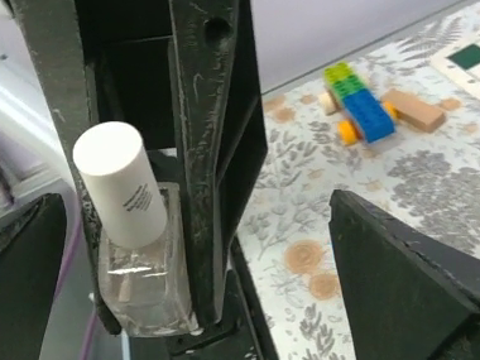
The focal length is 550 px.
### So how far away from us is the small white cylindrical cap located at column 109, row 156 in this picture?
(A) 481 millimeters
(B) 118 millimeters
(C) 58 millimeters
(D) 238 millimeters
(B)

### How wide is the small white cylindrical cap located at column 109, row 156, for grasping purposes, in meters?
0.016 meters

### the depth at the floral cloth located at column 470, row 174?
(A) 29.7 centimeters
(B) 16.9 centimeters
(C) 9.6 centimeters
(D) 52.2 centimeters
(D)

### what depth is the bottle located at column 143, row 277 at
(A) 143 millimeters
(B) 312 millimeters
(A)

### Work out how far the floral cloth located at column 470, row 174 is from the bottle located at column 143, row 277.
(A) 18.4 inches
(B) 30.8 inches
(A)

